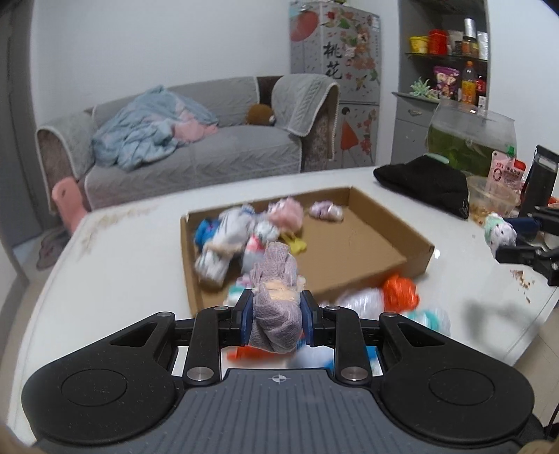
(1) distance from camera to the fish bowl at 468,140?
[A] 10 inches [B] 92 inches [C] 44 inches [D] 21 inches
Solution: D
(2) What distance separates the cardboard box at 377,244 from the camera?
[A] 16 inches [B] 27 inches [C] 46 inches [D] 78 inches
Solution: A
(3) The black cloth at 423,187 closer than the grey sofa at 210,150?
[A] No [B] Yes
Solution: B
(4) From this vantage point, how far off is the point at 396,293?
[A] 38 inches [B] 20 inches [C] 71 inches [D] 11 inches
Solution: D
(5) At what distance from the camera does the white table at 122,272 appear?
[A] 7 inches [B] 31 inches [C] 14 inches
Solution: C
(6) How far is the point at 152,53 from where the picture was taken?
[A] 52 inches [B] 31 inches
Solution: A
(7) i need the depth for the point at 279,119
[A] 38 inches [B] 60 inches
Solution: B
